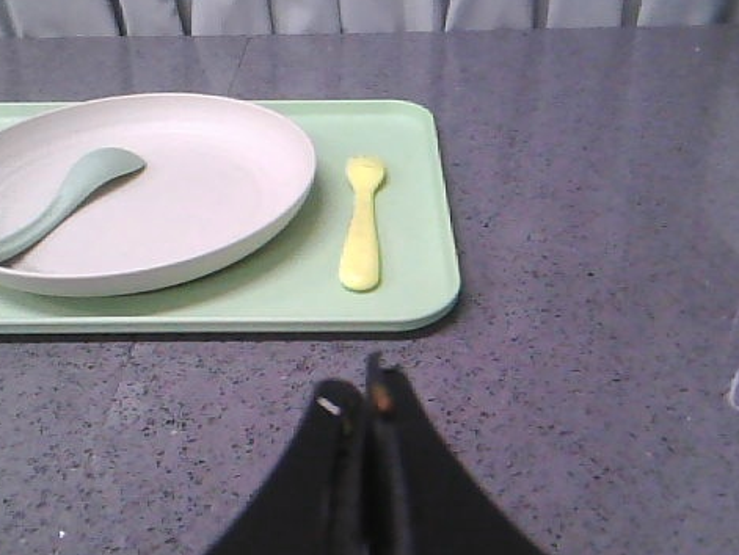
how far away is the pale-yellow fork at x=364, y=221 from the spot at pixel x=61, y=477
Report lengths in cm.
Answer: 21.8
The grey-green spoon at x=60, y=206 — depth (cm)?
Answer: 46.3
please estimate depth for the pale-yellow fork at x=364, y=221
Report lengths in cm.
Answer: 45.8
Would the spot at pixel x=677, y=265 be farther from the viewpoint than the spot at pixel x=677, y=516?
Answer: yes
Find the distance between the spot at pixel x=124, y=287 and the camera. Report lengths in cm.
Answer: 38.1
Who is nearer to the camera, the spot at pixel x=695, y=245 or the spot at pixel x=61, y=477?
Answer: spot at pixel x=61, y=477
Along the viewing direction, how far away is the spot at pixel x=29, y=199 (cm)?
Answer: 47.9
